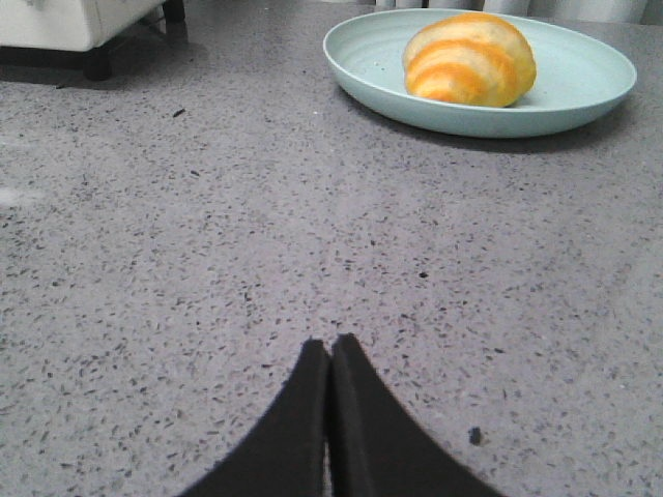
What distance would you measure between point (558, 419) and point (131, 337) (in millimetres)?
142

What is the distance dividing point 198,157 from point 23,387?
0.150 metres

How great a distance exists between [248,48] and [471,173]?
24.3 centimetres

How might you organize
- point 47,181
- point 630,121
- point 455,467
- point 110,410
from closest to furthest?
point 455,467, point 110,410, point 47,181, point 630,121

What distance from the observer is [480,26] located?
0.309m

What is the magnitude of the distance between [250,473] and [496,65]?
0.291 meters

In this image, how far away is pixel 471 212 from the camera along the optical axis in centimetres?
24.4

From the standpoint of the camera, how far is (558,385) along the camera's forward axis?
0.547 feet

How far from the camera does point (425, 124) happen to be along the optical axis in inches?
11.48

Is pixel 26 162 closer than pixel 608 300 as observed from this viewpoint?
No

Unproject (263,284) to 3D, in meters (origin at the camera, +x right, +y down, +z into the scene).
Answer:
(-0.028, 0.018, 0.199)

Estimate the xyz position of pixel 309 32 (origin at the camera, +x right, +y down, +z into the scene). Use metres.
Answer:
(-0.024, -0.188, 0.466)

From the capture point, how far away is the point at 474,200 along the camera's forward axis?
25.3 centimetres

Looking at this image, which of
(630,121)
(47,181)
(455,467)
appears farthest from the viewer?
(630,121)

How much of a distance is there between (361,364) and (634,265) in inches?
6.70

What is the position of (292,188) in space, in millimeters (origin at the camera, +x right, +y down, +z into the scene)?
(-22, -25, 256)

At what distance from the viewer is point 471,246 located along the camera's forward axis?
0.223 meters

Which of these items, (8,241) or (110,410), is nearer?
(110,410)

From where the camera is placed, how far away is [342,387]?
9.0cm

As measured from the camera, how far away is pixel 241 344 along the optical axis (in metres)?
0.176

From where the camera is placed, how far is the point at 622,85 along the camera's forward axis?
0.323 metres

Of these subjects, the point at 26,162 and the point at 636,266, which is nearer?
the point at 636,266

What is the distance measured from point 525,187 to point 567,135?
7.5cm
